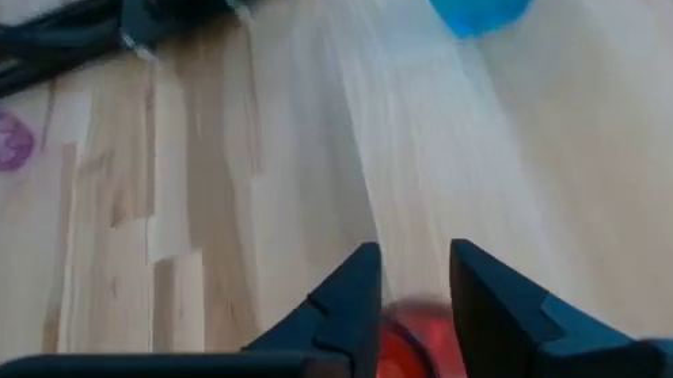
Query: For the point at (72,105) and the point at (638,133), whose distance to the camera is larger?
Result: the point at (72,105)
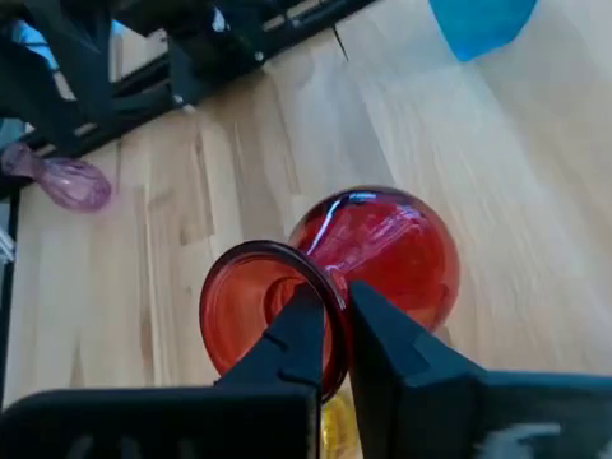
Query: For the point at (358,207) and the point at (466,233), whose distance to the camera is larger?
Result: the point at (466,233)
